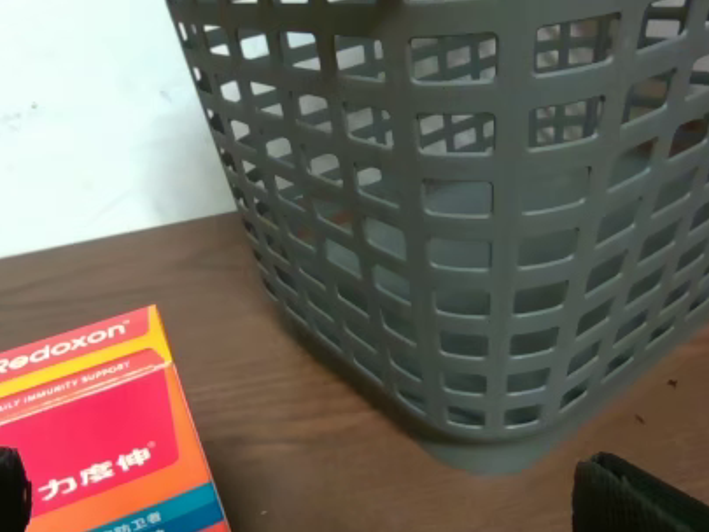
Hooking the orange box near [74, 399] and towing it leftward across the picture would take it which way, toward the centre or away from the centre?

away from the centre

If the orange box near [74, 399] were pushed directly toward the centre of the photo, which way would it move in the image, right or left?

right

